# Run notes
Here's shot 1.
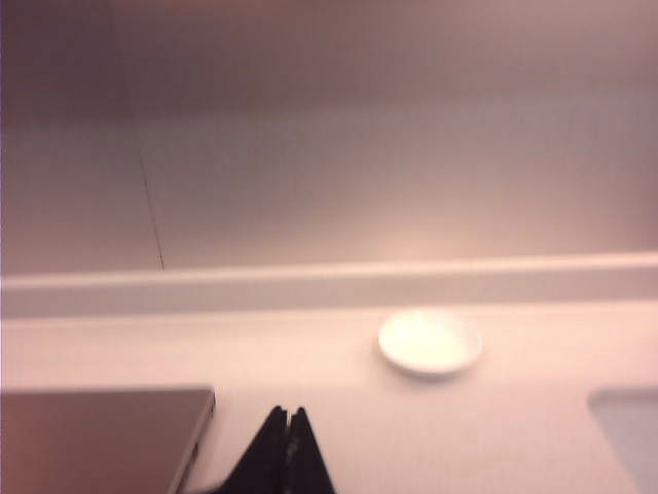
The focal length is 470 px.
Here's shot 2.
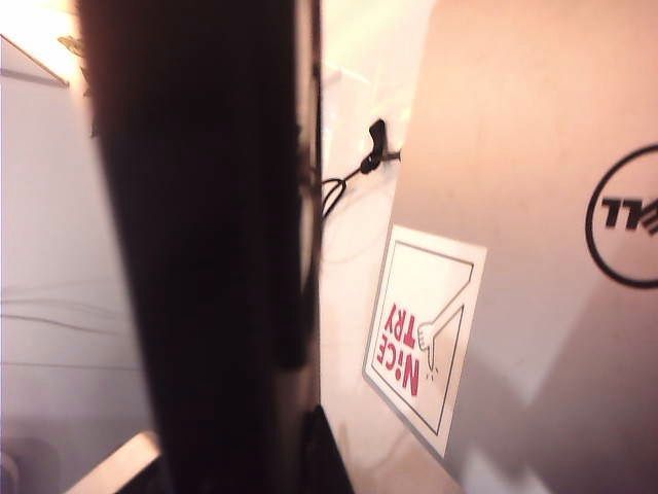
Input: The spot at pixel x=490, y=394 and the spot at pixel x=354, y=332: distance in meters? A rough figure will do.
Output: 0.17 m
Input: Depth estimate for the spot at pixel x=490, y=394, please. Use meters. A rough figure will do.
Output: 0.18 m
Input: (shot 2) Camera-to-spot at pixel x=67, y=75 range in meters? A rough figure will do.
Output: 0.95 m
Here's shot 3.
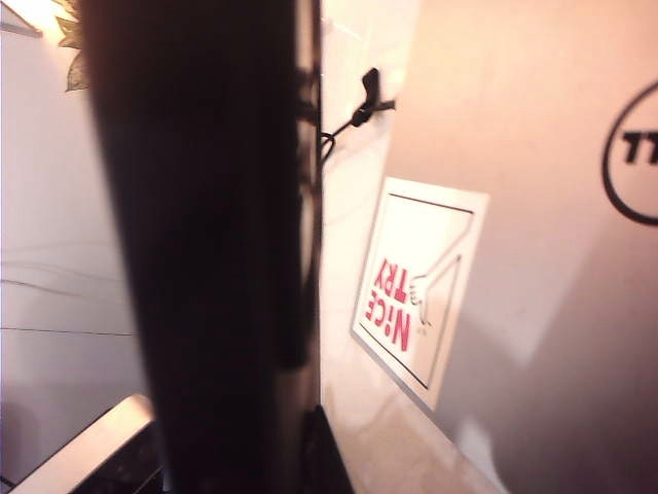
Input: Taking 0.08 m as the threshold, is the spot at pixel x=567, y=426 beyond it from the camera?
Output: Yep
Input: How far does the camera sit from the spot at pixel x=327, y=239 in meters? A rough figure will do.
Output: 0.39 m
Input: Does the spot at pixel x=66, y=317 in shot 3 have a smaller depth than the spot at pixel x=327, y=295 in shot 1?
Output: Nope
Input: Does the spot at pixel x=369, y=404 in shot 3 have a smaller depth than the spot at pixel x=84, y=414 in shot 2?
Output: Yep
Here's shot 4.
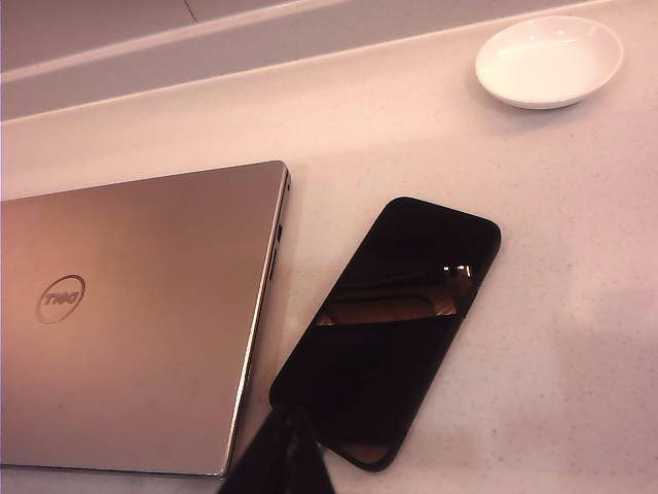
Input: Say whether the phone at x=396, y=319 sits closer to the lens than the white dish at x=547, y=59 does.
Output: Yep
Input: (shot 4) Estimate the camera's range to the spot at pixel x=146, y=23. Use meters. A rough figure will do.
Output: 0.48 m
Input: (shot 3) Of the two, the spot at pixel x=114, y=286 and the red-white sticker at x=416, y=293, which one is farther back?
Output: The spot at pixel x=114, y=286
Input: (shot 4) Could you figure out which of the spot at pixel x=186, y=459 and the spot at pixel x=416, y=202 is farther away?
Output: The spot at pixel x=416, y=202
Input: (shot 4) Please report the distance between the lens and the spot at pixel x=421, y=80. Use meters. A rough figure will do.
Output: 0.41 m
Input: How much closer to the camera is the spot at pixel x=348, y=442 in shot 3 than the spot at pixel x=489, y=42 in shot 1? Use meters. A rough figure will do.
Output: 0.20 m
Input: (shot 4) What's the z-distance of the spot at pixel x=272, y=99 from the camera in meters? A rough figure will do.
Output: 0.46 m
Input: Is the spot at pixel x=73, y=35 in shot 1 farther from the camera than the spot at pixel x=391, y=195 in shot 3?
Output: Yep
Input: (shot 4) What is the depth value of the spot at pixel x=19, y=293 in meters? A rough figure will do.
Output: 0.36 m
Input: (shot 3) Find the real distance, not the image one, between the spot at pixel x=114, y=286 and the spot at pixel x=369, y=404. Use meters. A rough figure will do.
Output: 0.93 m
